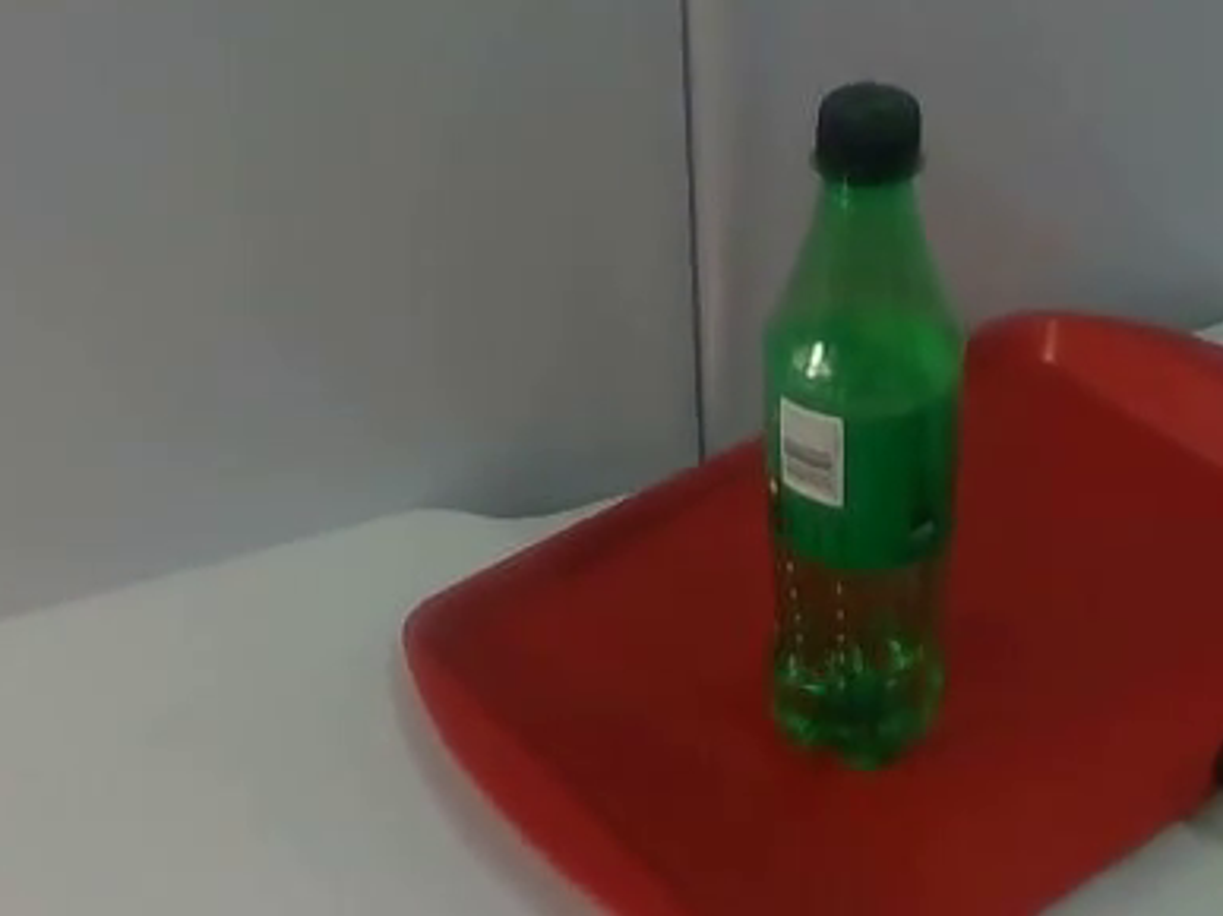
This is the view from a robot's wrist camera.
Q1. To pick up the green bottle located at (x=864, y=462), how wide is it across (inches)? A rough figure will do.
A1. ~2 inches

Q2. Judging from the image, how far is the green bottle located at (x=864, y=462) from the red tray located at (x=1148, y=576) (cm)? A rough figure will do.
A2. ~22 centimeters

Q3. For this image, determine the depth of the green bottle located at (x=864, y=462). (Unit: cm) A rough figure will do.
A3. ~59 centimeters

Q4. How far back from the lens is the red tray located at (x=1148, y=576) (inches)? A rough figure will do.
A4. ~30 inches

